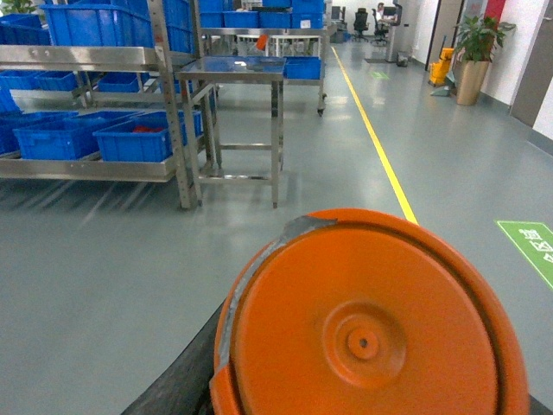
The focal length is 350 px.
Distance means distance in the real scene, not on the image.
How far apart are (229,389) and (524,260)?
2.040 meters

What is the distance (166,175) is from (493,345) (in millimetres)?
1885

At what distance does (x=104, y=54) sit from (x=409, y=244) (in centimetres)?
178.9

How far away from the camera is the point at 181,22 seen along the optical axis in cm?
205.5

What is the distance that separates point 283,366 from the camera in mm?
77

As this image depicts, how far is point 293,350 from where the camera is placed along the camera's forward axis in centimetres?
7.8

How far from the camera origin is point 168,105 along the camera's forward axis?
1737 mm

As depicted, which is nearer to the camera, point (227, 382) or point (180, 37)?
point (227, 382)

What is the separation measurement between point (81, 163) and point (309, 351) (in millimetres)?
2046

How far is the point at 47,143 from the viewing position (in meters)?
1.829

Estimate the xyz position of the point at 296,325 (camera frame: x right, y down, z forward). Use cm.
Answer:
(0.3, 2.5, 8.0)

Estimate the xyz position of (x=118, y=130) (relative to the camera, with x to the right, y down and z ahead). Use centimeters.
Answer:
(-94.6, -49.5, 199.4)

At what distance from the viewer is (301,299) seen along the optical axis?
0.266ft

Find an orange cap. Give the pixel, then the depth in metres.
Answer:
(362,332), 0.077 metres

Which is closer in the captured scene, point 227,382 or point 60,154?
point 227,382

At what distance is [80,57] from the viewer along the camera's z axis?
151.7 centimetres

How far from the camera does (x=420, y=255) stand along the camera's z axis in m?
0.074

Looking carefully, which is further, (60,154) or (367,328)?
(60,154)
